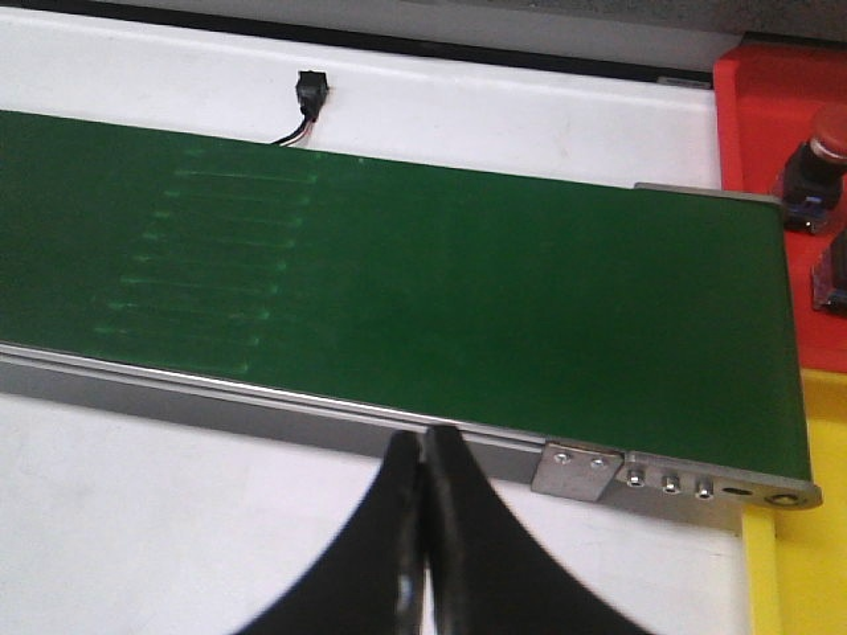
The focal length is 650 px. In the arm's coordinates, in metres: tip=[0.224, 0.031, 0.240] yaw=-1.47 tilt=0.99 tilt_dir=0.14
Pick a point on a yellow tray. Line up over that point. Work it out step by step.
Yellow tray: pixel (801, 569)
Spot straight below the gripper: below the picture
Gap right in the picture ≈ 0.163 m
Gap up in the picture ≈ 0.034 m
Picture right, in the arm's axes = (cos(yaw), sin(yaw)) = (cos(-1.47), sin(-1.47)) = (0.101, -0.995)
Picture up, in the arm's axes = (-sin(yaw), cos(yaw)) = (0.995, 0.101)
Move = gap right × picture right + gap up × picture up = 0.163 × (0.101, -0.995) + 0.034 × (0.995, 0.101) = (0.050, -0.159) m
Goal = tip + move = (0.224, 0.031) + (0.050, -0.159) = (0.274, -0.128) m
Length of the move = √(0.050² + (-0.159)²) = 0.167 m
Lined up already (within 0.02 m)? 0.167 ≥ 0.02, so no
